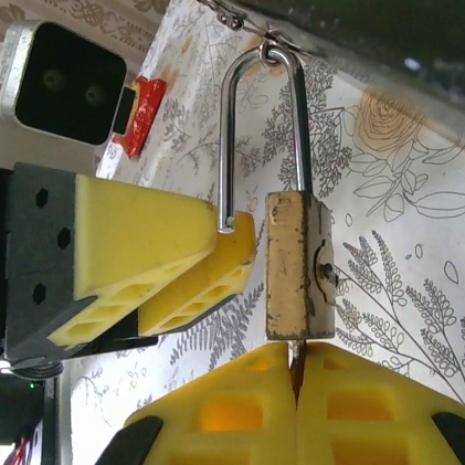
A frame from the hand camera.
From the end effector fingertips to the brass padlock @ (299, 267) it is 2.8 centimeters.
